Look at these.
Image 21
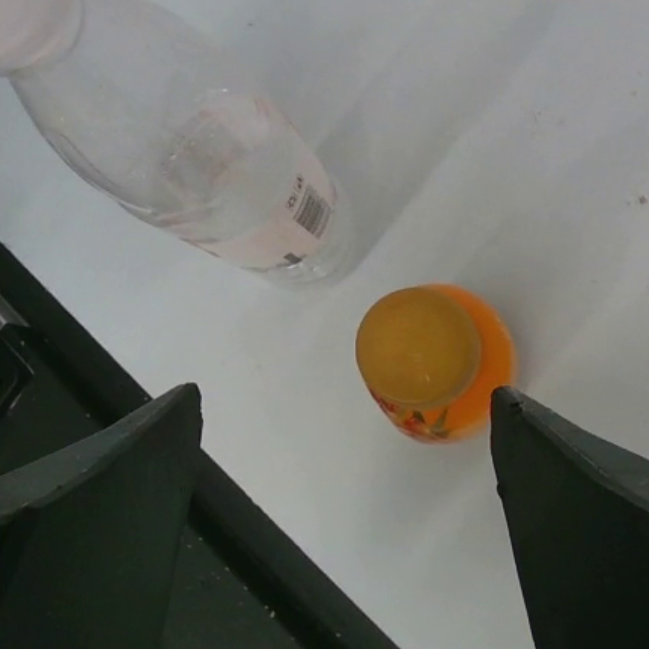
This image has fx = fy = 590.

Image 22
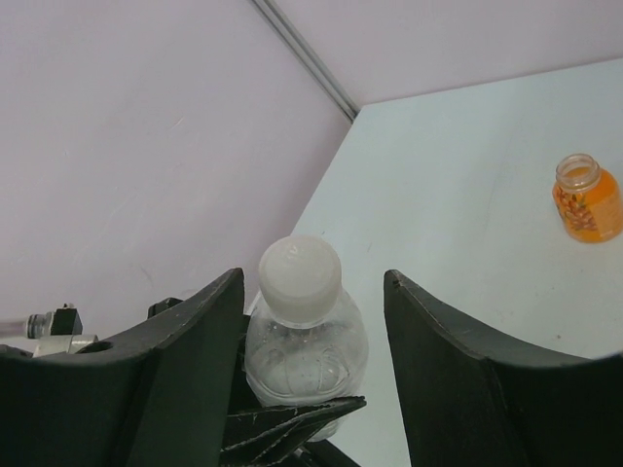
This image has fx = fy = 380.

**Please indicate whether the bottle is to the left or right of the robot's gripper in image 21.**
left

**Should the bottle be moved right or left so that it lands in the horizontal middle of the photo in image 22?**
left

